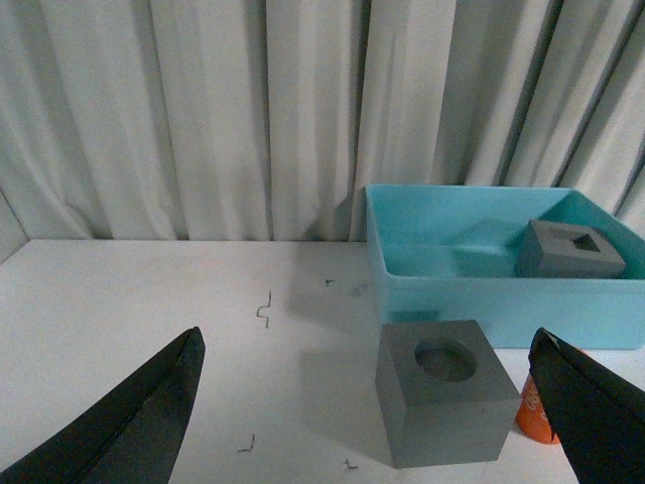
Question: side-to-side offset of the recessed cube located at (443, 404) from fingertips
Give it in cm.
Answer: 7.9 to the right

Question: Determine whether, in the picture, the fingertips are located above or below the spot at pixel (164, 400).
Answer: above

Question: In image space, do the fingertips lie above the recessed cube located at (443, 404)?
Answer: yes

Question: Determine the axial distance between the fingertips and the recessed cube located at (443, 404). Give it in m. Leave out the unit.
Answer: 0.116

